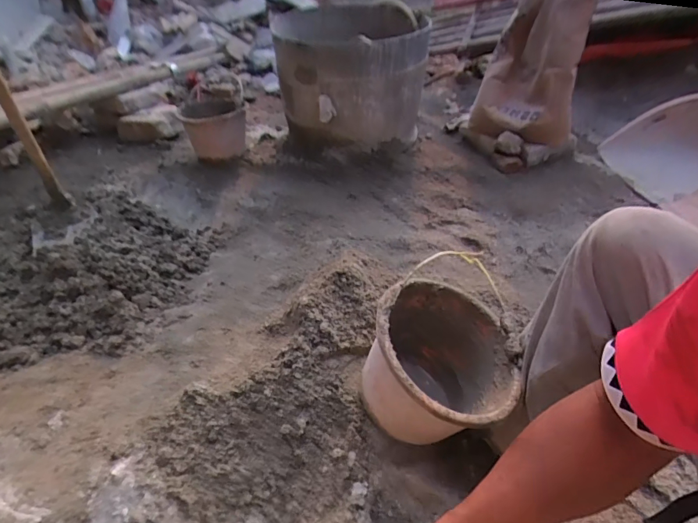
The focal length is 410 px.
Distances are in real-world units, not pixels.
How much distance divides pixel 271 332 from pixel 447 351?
14.72 inches

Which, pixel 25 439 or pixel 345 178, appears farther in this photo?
pixel 345 178

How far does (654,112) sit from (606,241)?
1.303 meters

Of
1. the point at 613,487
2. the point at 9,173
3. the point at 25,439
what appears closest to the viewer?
the point at 613,487

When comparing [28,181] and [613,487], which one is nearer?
[613,487]

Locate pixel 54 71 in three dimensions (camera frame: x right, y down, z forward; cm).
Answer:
(-147.9, -95.3, 205.1)

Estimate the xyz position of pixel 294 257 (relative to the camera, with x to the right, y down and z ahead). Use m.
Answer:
(-0.152, -0.011, 1.144)

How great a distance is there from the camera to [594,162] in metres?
1.453

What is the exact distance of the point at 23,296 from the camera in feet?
3.346

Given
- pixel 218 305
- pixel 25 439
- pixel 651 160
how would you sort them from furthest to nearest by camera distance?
pixel 651 160, pixel 218 305, pixel 25 439

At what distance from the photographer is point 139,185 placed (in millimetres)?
1579

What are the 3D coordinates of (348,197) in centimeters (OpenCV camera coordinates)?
(-0.1, -22.5, 142.7)

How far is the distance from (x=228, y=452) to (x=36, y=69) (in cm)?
224.5

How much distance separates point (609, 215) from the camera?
1.620 feet

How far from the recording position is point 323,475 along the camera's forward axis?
2.292ft

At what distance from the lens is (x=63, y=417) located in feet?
2.482

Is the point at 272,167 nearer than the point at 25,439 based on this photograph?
No

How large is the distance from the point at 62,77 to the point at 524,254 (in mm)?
2343

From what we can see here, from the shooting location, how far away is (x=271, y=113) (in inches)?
86.51

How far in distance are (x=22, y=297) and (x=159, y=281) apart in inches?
12.75

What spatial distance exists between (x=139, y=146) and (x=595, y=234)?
70.57 inches

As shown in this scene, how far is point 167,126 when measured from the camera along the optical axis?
1.828m

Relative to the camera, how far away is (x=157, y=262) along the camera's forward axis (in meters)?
1.095
